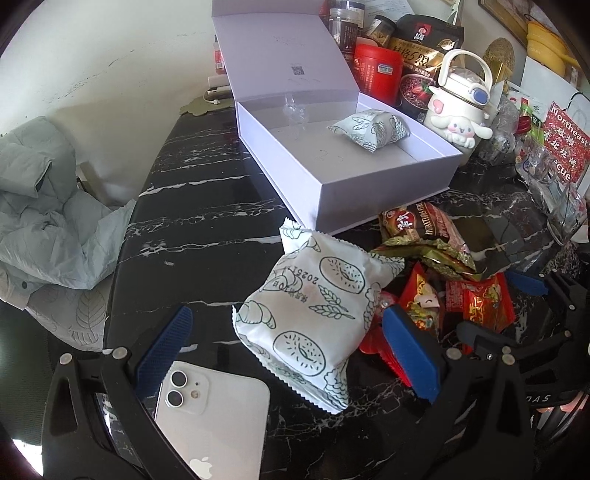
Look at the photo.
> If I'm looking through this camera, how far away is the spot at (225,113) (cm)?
39 centimetres
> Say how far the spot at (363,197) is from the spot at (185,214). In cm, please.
17 centimetres
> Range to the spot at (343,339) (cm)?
10 centimetres
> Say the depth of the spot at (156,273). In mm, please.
169 millimetres
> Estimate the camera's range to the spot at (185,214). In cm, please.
21 centimetres
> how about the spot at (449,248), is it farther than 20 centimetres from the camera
no
